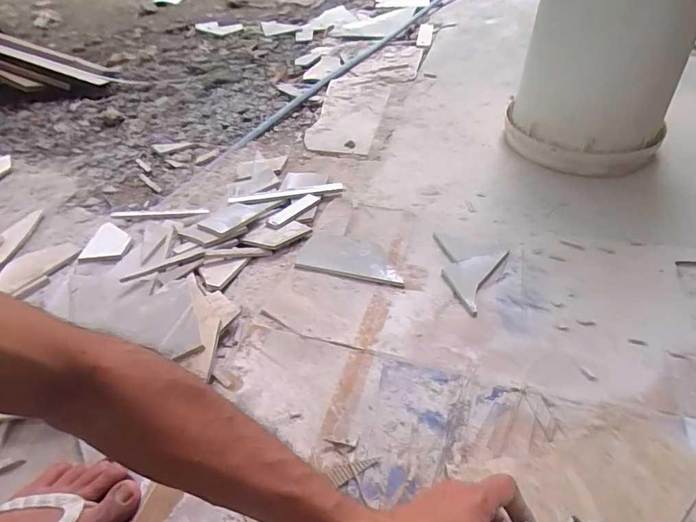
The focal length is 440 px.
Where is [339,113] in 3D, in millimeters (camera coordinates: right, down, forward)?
(-24, -403, 1195)

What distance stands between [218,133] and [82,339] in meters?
1.03

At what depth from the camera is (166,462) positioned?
306 millimetres

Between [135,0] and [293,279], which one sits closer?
[293,279]

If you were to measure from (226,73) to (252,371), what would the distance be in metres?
1.28

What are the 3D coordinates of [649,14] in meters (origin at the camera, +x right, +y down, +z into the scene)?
(0.506, -0.414, 0.731)

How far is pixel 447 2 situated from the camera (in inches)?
84.23

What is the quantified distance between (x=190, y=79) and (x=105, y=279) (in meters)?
0.98

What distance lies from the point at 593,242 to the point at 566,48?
0.40 metres

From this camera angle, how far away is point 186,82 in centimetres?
145.1

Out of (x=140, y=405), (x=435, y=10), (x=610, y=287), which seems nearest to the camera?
(x=140, y=405)

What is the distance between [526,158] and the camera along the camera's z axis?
94.0 centimetres

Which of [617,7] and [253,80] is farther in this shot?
[253,80]

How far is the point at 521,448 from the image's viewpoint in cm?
48.5

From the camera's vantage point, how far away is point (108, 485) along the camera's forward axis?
0.47 meters

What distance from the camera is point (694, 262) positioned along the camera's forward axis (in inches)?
26.70

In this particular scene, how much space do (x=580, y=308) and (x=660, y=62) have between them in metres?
0.52

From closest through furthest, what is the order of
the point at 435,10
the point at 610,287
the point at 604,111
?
the point at 610,287
the point at 604,111
the point at 435,10

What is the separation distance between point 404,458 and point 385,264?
327mm

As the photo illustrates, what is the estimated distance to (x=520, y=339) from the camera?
605 millimetres

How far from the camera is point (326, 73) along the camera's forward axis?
4.713ft

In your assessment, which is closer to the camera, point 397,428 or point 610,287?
point 397,428

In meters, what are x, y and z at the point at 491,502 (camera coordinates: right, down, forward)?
(0.114, 0.192, 0.347)
